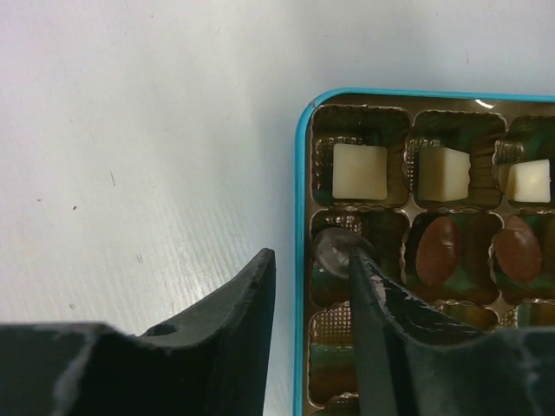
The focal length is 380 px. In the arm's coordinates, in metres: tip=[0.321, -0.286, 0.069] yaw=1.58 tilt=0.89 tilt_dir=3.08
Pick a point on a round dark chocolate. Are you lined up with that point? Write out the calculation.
Round dark chocolate: at (518, 256)
Spot straight below the gripper: (311, 255)
Error right in the image ~ 0.106 m
Error up in the image ~ -0.005 m
Image right, in the arm's axes = (cos(yaw), sin(yaw)) = (cos(1.58), sin(1.58)) = (-0.009, 1.000)
Image up, in the arm's axes = (-sin(yaw), cos(yaw)) = (-1.000, -0.009)
Move = error right * image right + error up * image up = 0.106 * (-0.009, 1.000) + (-0.005) * (-1.000, -0.009) = (0.004, 0.106) m
Target = tip + move = (0.321, -0.286) + (0.004, 0.106) = (0.325, -0.180) m
Length of the move = sqrt(0.004**2 + 0.106**2) = 0.106 m
Lined up (within 0.02 m)? 0.106 >= 0.02, so no
